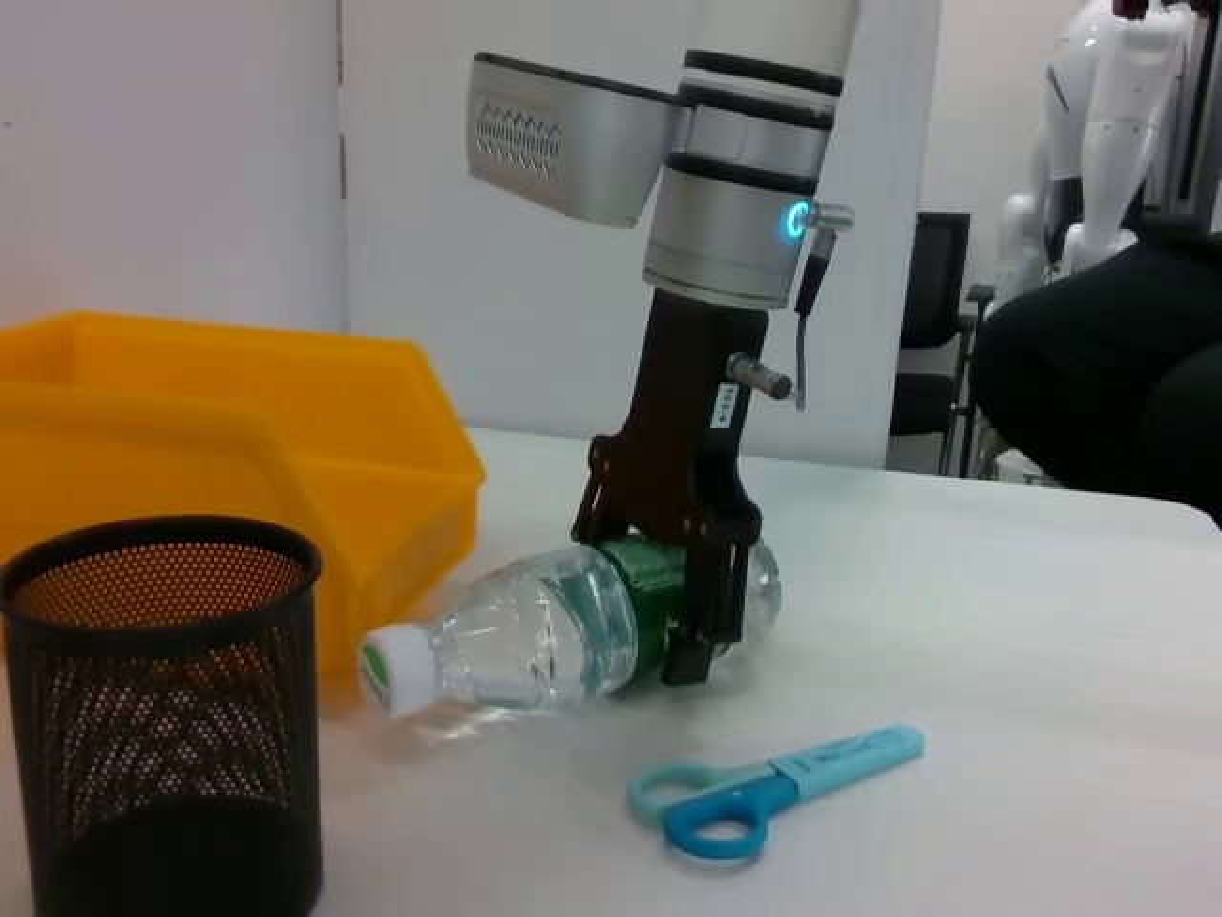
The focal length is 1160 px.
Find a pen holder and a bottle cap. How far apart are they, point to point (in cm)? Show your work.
Pen holder: pixel (159, 635), depth ~ 28.2 cm
Bottle cap: pixel (396, 660), depth ~ 41.0 cm
Difference across the image ~ 4.4 cm
Depth difference = 41.0 - 28.2 = 12.8 cm
Distance = sqrt(difference across the image**2 + depth difference**2) = sqrt(4.4**2 + 12.8**2) = 13.5 cm
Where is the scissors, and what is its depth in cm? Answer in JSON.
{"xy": [745, 797], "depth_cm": 39.2}
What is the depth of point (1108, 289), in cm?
112.9
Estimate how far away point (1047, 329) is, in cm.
114.1
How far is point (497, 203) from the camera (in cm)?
81.2
